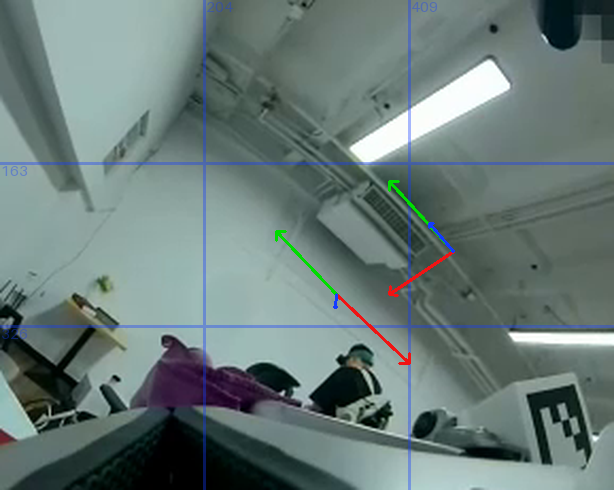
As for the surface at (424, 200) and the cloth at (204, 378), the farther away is the surface at (424, 200).
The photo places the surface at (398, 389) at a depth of 13.0 feet.
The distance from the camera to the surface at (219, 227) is 9.8 feet.
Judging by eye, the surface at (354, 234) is 11.1 feet from the camera.
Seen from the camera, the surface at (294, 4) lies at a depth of 5.6 feet.
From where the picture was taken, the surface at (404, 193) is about 11.2 feet away.
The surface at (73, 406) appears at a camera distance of 4.0 feet.
